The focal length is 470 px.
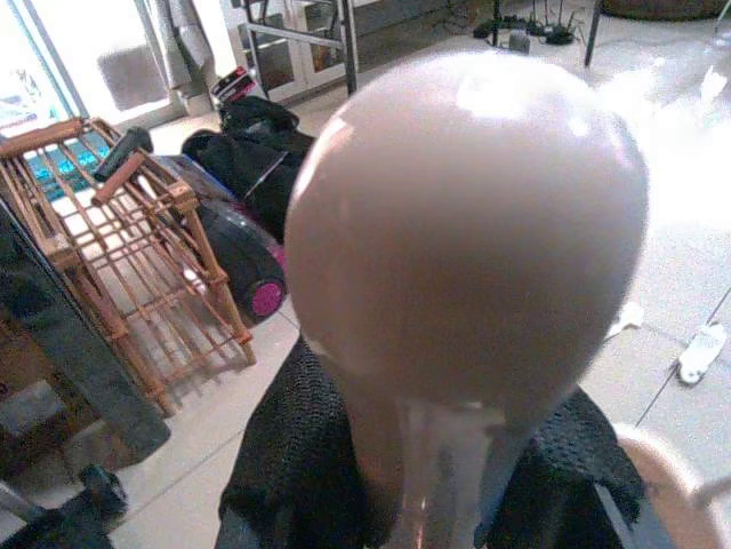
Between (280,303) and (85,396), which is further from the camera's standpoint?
(280,303)

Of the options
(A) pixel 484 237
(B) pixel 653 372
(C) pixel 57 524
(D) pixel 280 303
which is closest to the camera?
(A) pixel 484 237

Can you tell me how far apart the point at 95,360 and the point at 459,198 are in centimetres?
86.2

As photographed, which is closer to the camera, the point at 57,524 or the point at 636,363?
the point at 57,524

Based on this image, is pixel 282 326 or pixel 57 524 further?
pixel 282 326

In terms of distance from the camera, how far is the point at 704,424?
85.7cm

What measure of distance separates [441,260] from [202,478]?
96.8 cm

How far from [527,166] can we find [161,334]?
1232 mm

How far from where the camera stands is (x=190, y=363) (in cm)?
105.7

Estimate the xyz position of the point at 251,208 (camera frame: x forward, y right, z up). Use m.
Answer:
(1.080, -0.272, 0.151)

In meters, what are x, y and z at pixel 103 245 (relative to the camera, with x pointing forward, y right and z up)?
(0.801, -0.458, 0.050)

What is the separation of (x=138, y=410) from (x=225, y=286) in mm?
273

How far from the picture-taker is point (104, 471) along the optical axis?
0.817 metres

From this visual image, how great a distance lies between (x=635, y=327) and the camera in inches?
40.75

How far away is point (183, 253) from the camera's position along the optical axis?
957 millimetres

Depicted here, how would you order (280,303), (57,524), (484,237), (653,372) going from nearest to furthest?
(484,237)
(57,524)
(653,372)
(280,303)

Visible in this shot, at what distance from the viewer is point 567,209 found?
4.5 centimetres

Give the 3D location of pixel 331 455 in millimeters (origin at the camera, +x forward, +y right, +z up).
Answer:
(57, -5, -22)

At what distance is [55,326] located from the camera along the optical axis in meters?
0.696

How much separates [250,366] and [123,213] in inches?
17.36

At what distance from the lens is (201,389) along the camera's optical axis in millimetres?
1020

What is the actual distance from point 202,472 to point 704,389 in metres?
0.981

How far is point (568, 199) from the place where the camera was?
0.045 m
